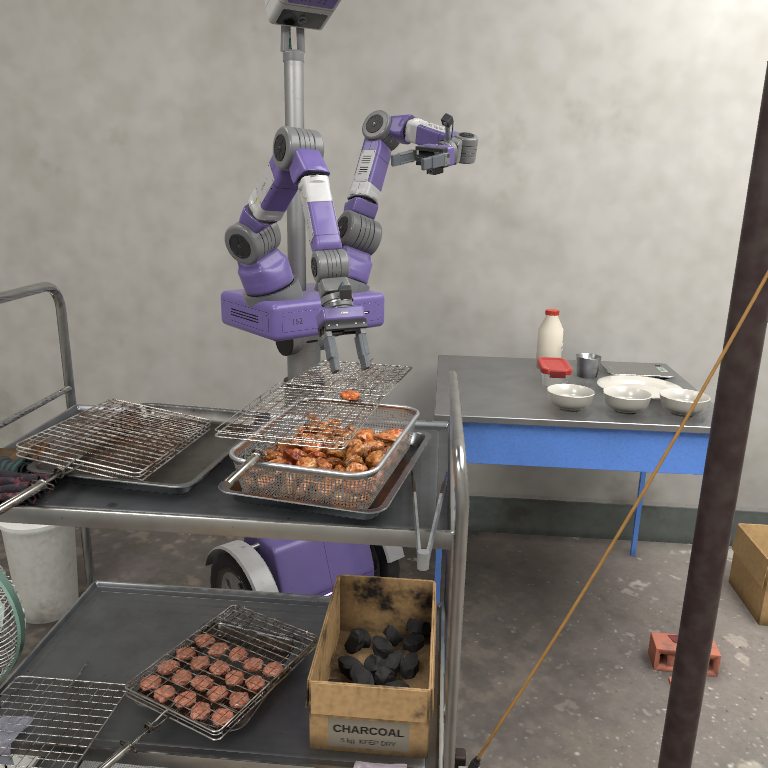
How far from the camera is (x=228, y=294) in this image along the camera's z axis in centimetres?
197.9

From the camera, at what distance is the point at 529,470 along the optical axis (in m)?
2.873

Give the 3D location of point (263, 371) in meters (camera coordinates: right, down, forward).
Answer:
(-0.489, -0.051, 2.858)

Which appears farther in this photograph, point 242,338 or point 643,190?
point 242,338

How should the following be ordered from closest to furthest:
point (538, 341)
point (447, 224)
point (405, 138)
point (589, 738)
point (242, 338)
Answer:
point (589, 738) < point (405, 138) < point (538, 341) < point (447, 224) < point (242, 338)

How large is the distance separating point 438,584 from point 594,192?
58.80 inches

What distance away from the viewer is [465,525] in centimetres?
109.8

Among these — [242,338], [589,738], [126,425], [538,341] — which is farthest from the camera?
[242,338]

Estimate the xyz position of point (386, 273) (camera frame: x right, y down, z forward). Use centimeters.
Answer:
(1.0, -42.4, 270.5)

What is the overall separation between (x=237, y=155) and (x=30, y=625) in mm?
1779

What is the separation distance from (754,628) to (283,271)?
1.928 metres

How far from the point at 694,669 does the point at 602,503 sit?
1452 millimetres

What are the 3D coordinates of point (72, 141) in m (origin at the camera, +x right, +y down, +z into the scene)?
(-1.182, -0.920, 2.673)

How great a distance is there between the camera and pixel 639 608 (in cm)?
244.4

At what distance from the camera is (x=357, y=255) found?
2027mm

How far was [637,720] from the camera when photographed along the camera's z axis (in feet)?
6.338

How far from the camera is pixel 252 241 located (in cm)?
178.0

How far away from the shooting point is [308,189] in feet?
4.968

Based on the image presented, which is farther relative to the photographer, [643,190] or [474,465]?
[474,465]

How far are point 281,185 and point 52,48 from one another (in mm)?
1561

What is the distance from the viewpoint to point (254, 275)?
1.829m

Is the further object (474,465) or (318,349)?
(474,465)

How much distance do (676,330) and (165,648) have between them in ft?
6.851
